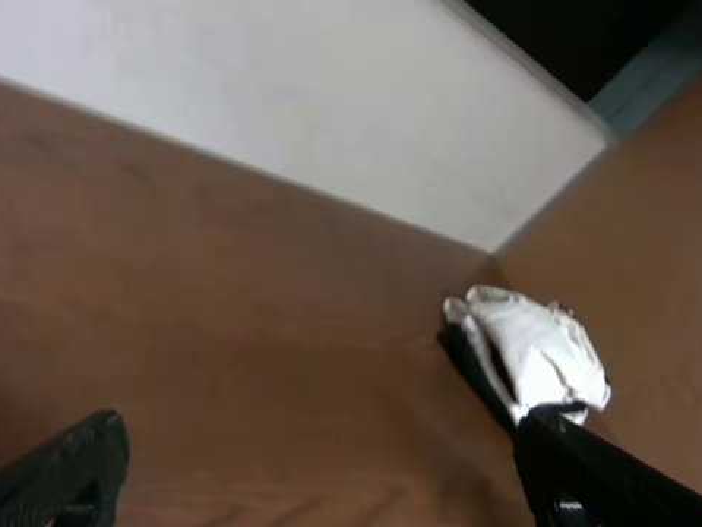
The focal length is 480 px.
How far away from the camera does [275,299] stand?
59.4 centimetres

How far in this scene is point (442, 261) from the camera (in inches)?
38.98

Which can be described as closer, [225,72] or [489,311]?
[225,72]

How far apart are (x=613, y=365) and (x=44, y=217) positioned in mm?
983

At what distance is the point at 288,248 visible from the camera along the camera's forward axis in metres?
0.686

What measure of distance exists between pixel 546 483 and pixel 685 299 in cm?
98.4

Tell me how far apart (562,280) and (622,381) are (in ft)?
0.774

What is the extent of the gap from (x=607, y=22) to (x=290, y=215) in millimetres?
743

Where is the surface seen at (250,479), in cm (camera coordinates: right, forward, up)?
(-8.8, 41.1, -19.0)

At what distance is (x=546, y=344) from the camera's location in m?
0.696

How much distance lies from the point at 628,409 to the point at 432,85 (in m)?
0.693

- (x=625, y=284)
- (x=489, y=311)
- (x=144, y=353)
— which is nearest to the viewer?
(x=144, y=353)

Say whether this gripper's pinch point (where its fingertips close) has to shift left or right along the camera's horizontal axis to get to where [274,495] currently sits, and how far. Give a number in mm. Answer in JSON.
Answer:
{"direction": "left", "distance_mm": 61}

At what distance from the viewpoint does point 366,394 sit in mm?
576

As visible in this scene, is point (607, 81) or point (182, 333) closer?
point (182, 333)

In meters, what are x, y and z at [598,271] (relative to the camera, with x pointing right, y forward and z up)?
(0.511, 1.009, -0.017)

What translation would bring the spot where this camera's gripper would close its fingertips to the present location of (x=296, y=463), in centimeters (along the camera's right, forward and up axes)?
(-4.6, 35.5, -15.7)

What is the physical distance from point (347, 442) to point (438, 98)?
578 millimetres

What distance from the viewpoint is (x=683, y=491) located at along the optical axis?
0.206 feet

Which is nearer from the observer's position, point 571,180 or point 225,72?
point 225,72

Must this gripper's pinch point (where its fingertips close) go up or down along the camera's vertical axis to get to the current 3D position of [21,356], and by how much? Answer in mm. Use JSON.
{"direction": "down", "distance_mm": 40}

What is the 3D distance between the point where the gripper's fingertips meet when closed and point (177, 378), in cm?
37.9

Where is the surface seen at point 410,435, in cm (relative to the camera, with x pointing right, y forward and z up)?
(7.0, 57.4, -20.6)

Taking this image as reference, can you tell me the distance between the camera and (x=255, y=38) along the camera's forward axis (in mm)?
636

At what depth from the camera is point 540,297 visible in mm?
1086

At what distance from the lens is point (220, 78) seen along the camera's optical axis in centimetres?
65.7

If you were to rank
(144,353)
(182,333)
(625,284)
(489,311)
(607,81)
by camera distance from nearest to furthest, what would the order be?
(144,353)
(182,333)
(489,311)
(625,284)
(607,81)
